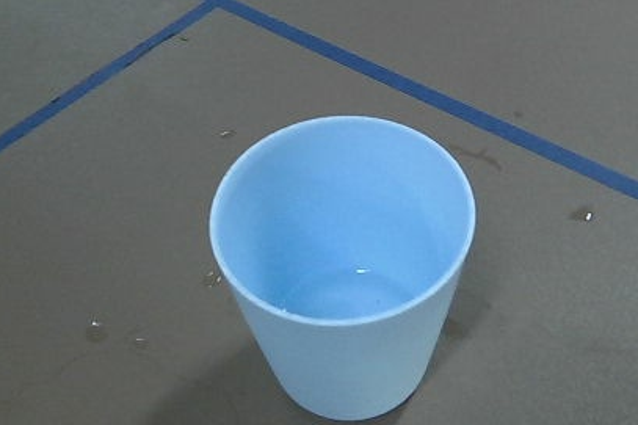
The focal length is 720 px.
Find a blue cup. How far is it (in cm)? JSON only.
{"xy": [342, 225], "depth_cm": 25.6}
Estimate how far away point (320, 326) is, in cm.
18.1
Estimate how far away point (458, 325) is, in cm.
27.2
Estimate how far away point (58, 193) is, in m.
0.33
